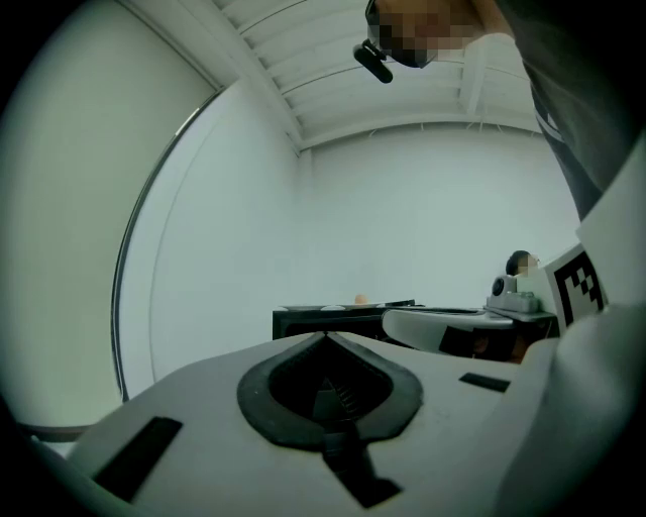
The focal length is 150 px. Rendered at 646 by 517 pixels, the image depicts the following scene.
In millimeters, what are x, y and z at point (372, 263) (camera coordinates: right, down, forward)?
(356, 42, 1102)

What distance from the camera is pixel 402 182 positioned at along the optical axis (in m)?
1.15

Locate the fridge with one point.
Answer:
[333, 322]

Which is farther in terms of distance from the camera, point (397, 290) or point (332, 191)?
point (332, 191)

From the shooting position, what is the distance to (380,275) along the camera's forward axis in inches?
42.00

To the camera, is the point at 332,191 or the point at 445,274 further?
the point at 332,191

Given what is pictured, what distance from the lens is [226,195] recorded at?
67.6 cm

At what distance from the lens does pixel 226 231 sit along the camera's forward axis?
668 millimetres

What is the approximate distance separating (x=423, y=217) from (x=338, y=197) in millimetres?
730

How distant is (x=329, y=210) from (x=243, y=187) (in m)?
0.73

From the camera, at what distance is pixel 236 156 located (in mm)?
733

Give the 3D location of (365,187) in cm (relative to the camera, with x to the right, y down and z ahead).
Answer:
(35.9, -61.7, 124.9)

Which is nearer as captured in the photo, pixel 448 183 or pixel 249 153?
pixel 249 153

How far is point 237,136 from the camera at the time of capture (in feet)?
2.39

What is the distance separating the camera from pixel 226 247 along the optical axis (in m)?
0.66

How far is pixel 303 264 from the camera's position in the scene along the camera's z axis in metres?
1.23

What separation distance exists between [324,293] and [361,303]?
0.75 metres

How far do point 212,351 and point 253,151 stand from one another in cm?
118.5
